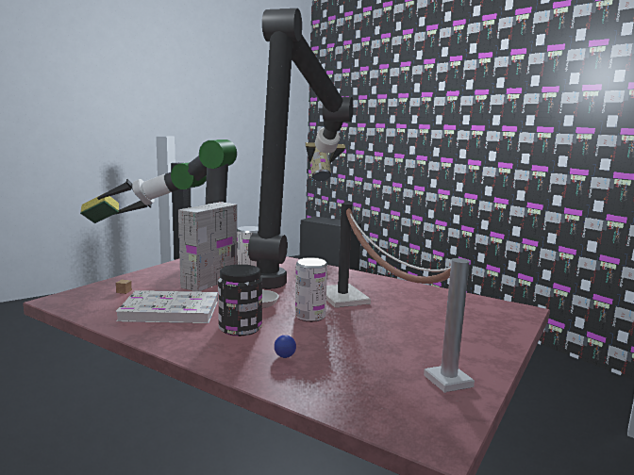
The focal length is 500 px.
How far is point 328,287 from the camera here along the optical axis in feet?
3.978

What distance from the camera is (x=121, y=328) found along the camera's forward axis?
0.966 meters

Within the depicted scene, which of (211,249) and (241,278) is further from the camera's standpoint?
(211,249)

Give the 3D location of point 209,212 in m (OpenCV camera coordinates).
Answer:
(-0.259, -0.060, 1.188)

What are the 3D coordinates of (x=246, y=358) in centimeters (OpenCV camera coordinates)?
(-12.4, 21.2, 86.6)

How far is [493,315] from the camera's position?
1120 millimetres

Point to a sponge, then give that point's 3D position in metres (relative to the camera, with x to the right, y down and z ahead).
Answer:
(99, 208), at (-0.678, -0.090, 1.517)

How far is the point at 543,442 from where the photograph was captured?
2159 millimetres

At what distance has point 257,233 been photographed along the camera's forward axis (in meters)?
1.249

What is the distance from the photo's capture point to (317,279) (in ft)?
3.332

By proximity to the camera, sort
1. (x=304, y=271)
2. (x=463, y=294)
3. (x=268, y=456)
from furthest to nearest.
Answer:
(x=268, y=456) > (x=304, y=271) > (x=463, y=294)

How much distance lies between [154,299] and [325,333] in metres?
0.384

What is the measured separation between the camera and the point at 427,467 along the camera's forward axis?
2.018 feet

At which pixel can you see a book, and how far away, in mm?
[168,306], 1030 mm

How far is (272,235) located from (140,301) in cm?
35.0

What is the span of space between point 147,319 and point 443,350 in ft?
1.913

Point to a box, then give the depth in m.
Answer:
[207, 243], 1.194 m

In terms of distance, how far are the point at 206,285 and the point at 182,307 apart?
187mm

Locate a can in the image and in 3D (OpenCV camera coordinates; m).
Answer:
[320,166], at (0.010, -0.237, 1.662)

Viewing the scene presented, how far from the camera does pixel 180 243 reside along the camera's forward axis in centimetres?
118.7

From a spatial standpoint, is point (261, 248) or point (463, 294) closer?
point (463, 294)
